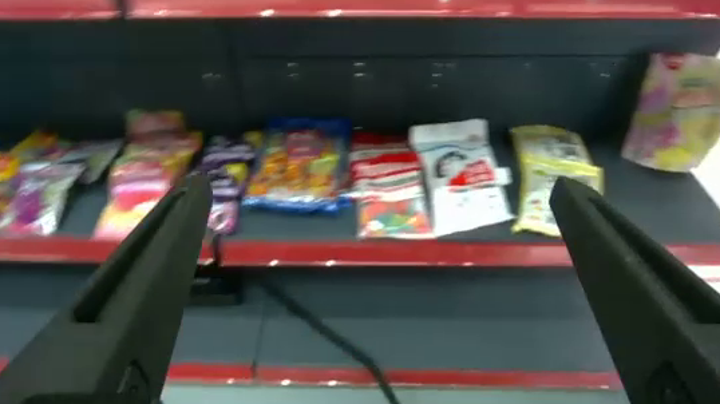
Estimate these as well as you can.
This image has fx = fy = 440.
(1) Judging by depth only, is the point at (511, 151) nearer to the viewer than the point at (28, 297)?
Solution: yes
(2) What depth does the camera see the point at (359, 286) at?
Solution: 107.6 cm from the camera.
(3) The point at (628, 133) and the point at (106, 236): which of them is farther from the lens?
Solution: Farther: the point at (628, 133)
(4) Estimate the camera's range to the point at (295, 59).
Solution: Maybe 79.2 cm.
(5) Distance of the point at (307, 250) from the lens?
Solution: That's 70.0 cm.
